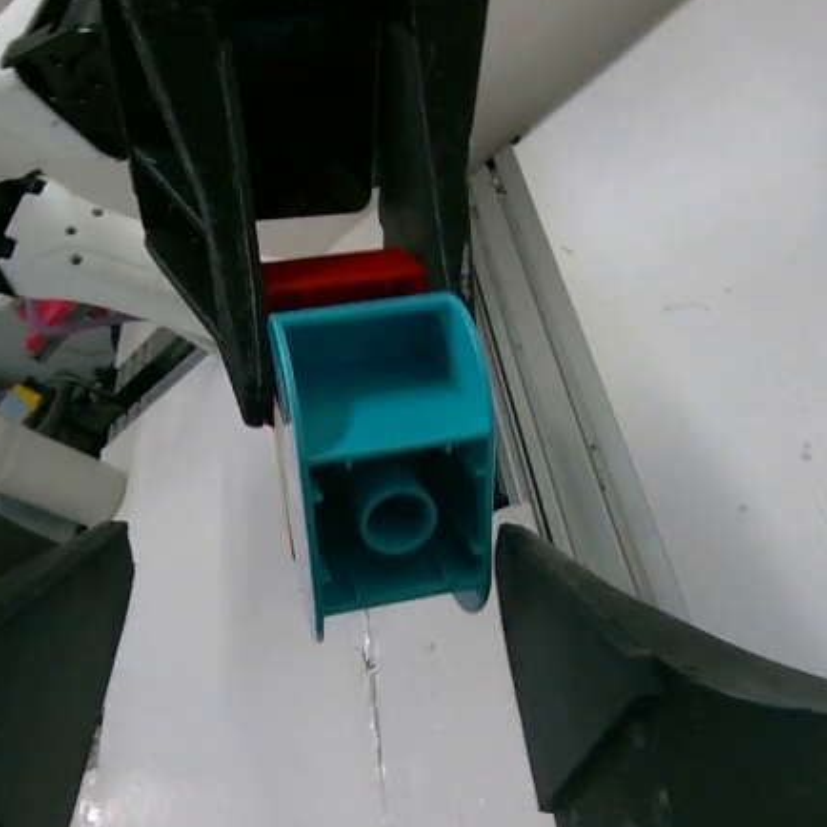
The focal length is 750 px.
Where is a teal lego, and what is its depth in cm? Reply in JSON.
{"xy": [385, 401], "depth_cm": 12.2}
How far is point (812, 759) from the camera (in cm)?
4.9
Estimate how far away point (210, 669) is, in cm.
65.3
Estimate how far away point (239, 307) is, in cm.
13.6
